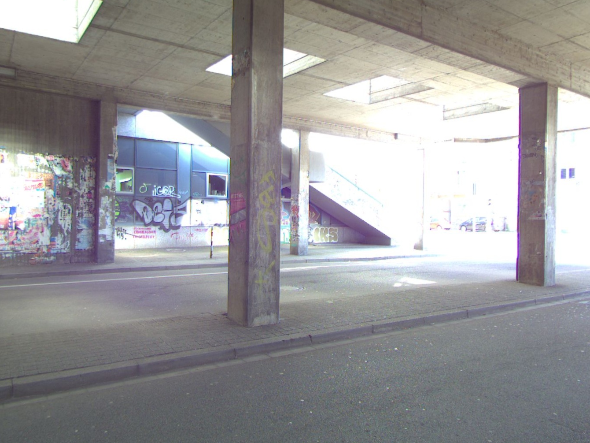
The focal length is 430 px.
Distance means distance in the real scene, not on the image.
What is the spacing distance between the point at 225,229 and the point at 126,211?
38.2 feet

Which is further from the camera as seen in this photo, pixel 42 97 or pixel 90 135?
pixel 90 135

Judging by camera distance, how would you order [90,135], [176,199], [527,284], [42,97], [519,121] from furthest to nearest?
[176,199] → [90,135] → [42,97] → [519,121] → [527,284]

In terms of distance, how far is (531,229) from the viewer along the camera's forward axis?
9656 mm

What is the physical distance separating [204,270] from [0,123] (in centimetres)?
635

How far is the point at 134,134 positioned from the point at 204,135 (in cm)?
274

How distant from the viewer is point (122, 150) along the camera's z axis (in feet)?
50.9

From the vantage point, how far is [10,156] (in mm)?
10466

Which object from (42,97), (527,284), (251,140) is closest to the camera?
(251,140)

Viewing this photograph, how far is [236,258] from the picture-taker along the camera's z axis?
5315 millimetres

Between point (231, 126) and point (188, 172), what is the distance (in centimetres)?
1229

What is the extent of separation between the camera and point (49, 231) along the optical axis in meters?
11.1

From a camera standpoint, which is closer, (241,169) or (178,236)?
(241,169)

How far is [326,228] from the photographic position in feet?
71.5

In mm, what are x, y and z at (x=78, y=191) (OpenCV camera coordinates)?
(-6047, -797, 11513)

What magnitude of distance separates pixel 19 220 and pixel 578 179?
48.8m

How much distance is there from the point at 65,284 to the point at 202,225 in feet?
30.8

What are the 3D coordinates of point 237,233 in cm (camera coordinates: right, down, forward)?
(-71, 14, 526)

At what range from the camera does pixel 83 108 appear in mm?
11542

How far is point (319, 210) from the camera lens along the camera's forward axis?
2156cm

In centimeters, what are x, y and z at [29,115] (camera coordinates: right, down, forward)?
(-701, -269, 1070)

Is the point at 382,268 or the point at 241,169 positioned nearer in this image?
the point at 241,169

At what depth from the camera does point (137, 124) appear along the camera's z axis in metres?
15.8
